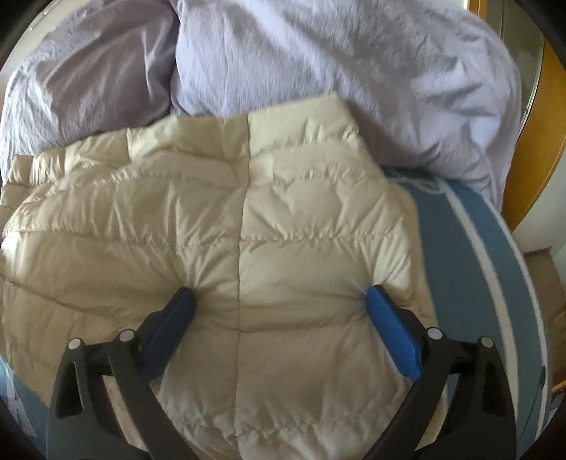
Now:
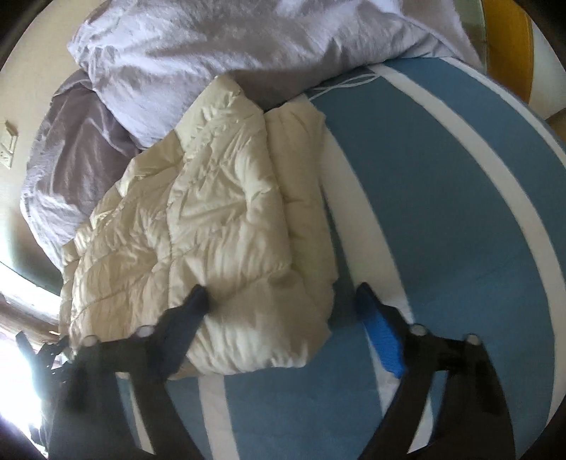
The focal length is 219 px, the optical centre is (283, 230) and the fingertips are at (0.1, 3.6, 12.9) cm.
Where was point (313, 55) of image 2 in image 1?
[418, 145]
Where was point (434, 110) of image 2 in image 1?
[477, 250]
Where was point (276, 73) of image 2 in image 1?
[384, 137]
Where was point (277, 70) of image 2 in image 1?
[387, 136]
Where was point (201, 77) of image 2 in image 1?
[321, 86]
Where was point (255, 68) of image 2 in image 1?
[374, 119]
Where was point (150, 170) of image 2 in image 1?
[194, 148]
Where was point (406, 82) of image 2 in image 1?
[462, 212]
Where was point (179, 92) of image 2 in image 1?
[286, 82]
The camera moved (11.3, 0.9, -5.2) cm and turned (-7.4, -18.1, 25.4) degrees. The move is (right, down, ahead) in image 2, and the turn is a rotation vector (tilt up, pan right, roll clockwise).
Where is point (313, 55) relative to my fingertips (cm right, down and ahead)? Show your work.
Same point in image 1: (418, 145)
Lens distortion: too large to triangulate
Depth ≈ 19.0 cm
Right of the camera ≈ 3.5 cm
Down from the camera ≈ -20.2 cm
From the fingertips = (right, down, depth) − fingertips = (3.5, -20.2, 19.0) − (0.1, 3.6, 12.9) = (3.4, -23.8, 6.1) cm
Would the fingertips close on that exact spot? no
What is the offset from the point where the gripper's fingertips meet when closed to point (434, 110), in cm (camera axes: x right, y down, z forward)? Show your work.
Same point in image 1: (477, 250)
Lens distortion: too large to triangulate
Depth ≈ 14.6 cm
Right of the camera ≈ 14.4 cm
Down from the camera ≈ -11.4 cm
From the fingertips = (right, down, depth) − fingertips = (14.4, -11.4, 14.6) − (0.1, 3.6, 12.9) = (14.3, -15.0, 1.7) cm
Would the fingertips close on that exact spot? no
